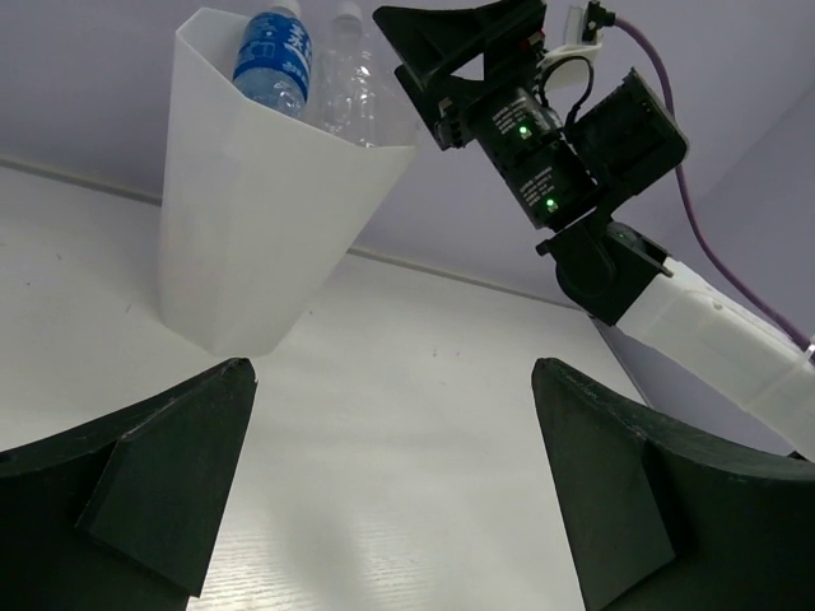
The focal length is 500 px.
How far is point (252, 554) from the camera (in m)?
0.404
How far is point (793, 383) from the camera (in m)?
0.326
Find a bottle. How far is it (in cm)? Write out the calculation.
Location: (273, 66)
Edge pixels: (242, 44), (311, 63)
Size in the image = √((311 - 242)² + (63 - 44)²) = 72 px
True size ≈ 5.8 cm
Depth = focal length × true size / size in the image = 500 × 5.8 / 72 = 40.3 cm
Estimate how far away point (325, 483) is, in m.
0.480
